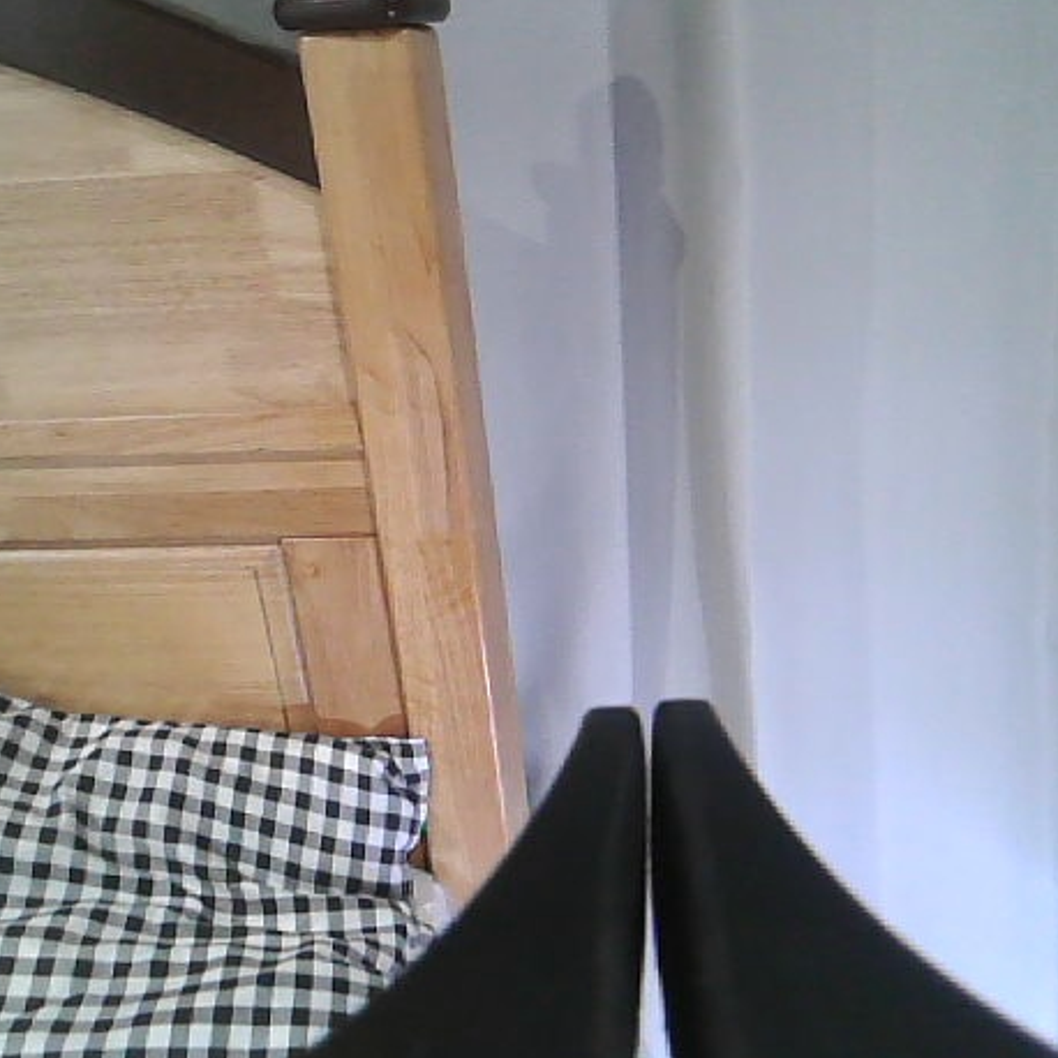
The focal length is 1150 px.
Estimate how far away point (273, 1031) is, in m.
0.610
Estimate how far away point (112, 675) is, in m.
0.776
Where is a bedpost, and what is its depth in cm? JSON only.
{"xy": [375, 84], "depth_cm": 60.6}
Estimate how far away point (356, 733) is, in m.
0.778
